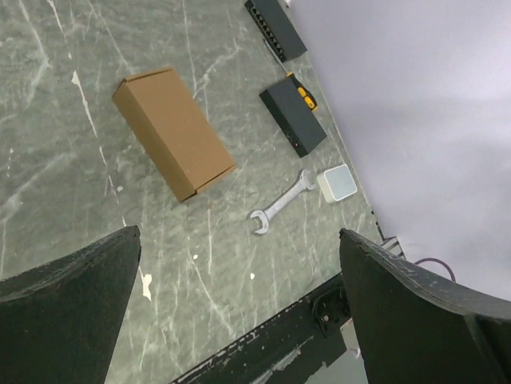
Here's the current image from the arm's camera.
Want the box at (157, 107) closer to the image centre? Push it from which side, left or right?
left
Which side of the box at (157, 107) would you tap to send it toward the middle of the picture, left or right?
left
